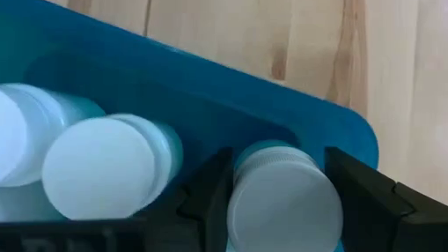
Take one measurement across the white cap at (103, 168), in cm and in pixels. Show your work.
True size ≈ 3.4 cm
Edges: (43, 168), (153, 168)
Apparent size = 153 - 43 = 110 px
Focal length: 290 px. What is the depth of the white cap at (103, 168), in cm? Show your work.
Distance = focal length × true size / apparent size = 290 × 3.4 / 110 = 9.0 cm
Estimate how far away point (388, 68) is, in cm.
19.3
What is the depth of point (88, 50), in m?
0.163
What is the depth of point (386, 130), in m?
0.190
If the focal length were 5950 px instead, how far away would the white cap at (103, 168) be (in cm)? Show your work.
Distance = focal length × true size / apparent size = 5950 × 3.4 / 110 = 183.9 cm
